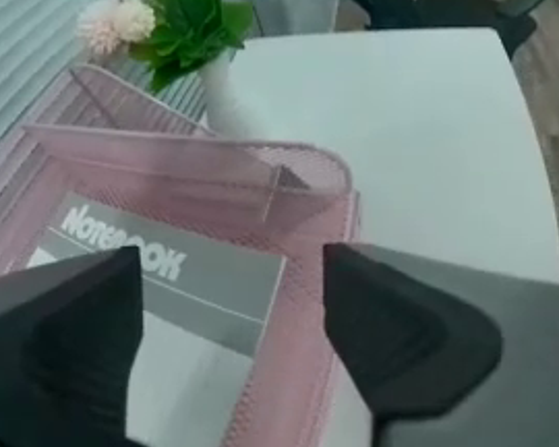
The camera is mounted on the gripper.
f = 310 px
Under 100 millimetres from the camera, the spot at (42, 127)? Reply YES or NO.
NO
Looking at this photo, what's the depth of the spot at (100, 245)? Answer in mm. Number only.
231
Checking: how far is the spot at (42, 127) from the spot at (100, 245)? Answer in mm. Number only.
135
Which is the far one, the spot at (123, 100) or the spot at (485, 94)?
spot at (485, 94)
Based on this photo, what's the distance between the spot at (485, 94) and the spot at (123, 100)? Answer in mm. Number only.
573
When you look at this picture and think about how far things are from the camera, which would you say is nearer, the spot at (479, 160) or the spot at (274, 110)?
spot at (479, 160)
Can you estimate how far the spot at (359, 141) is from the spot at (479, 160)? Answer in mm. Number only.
186
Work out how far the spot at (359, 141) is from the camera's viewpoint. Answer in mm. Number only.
497
